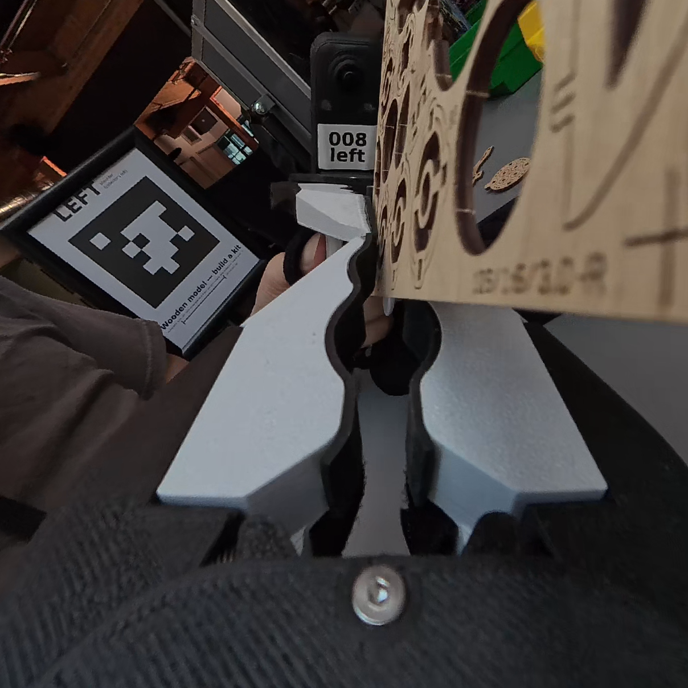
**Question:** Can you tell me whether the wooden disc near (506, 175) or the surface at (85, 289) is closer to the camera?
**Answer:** wooden disc near (506, 175)

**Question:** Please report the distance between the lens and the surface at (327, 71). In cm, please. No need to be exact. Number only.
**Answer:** 25

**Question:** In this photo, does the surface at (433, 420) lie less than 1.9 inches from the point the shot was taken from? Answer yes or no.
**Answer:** no

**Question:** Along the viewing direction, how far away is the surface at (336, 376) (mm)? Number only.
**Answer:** 85

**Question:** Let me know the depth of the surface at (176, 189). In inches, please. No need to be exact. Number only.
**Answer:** 29

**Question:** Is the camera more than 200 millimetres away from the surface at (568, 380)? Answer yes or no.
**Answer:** no

